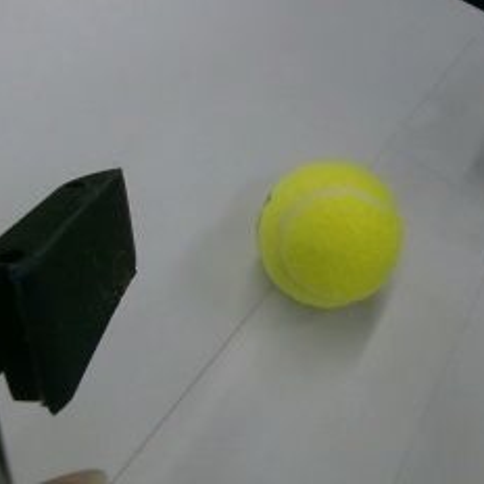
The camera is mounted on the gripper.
Prompt: The ball: how wide, in inches? Answer in JSON.
Response: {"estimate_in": 2.4}

Prompt: What is the distance between the camera and the ball, in inches? Answer in JSON.
Response: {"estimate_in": 7.1}

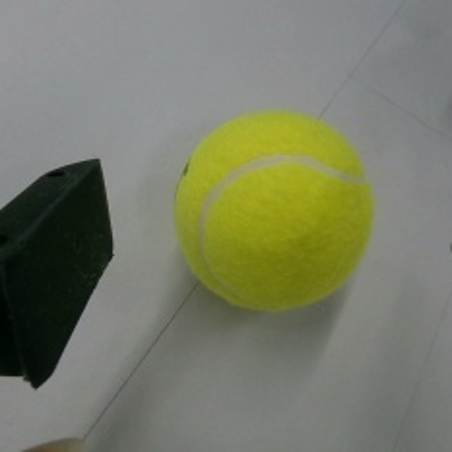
Prompt: The tennis ball: how wide, in inches? Answer in JSON.
Response: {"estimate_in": 2.4}

Prompt: What is the distance between the camera and the tennis ball, in inches? Answer in JSON.
Response: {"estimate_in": 4.4}

